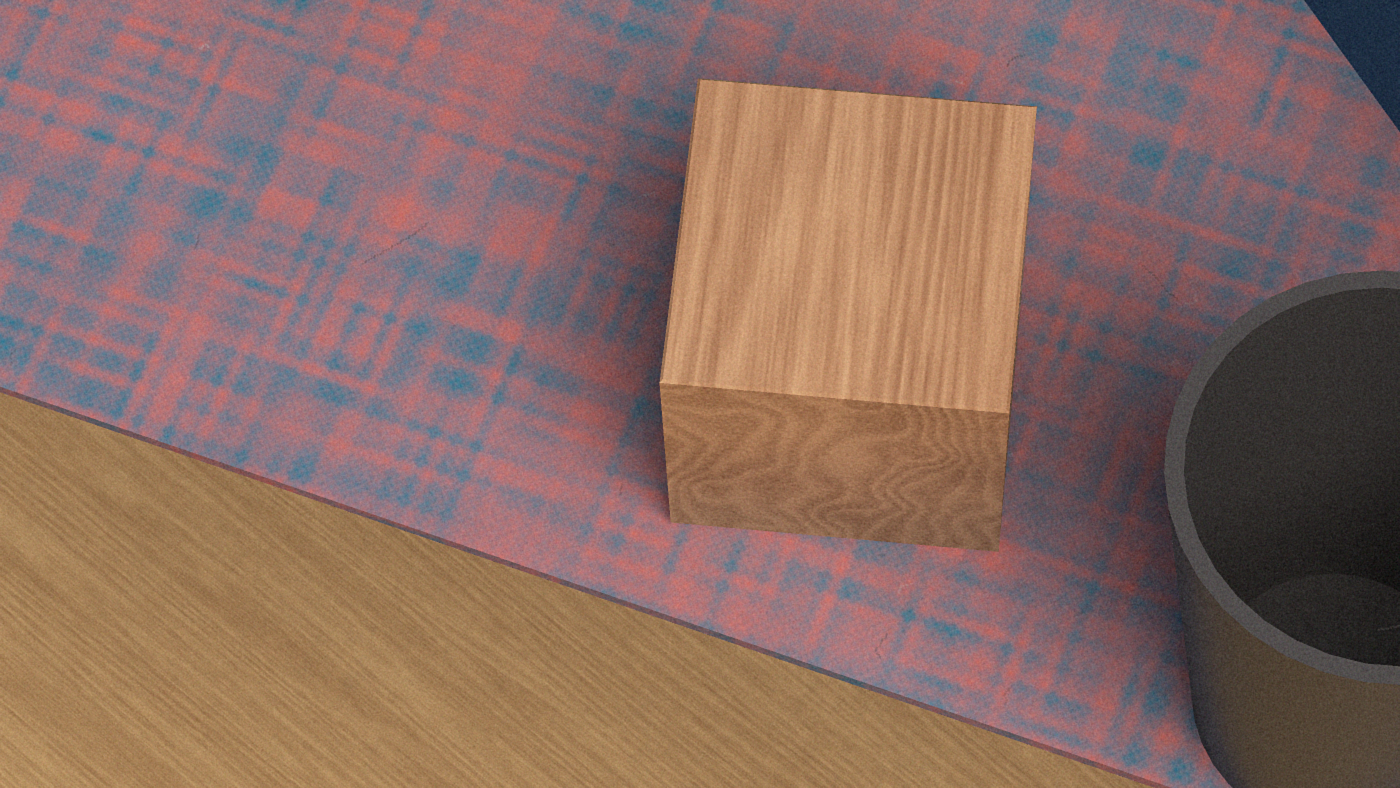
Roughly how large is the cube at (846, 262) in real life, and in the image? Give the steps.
True span ≈ 7.9 cm
Edges: (823, 535), (862, 92)
Span in pixels = √((862 − 823)² + (535 − 92)²) = 445 px
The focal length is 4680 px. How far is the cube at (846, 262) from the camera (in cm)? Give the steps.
Depth = focal length × true span / span in pixels = 4680 × 7.9 / 445 = 83.1 cm
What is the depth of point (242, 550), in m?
1.606
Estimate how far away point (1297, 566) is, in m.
0.797
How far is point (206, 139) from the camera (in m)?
0.848
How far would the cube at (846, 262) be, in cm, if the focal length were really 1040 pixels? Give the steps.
Depth = focal length × true span / span in pixels = 1040 × 7.9 / 445 = 18.5 cm
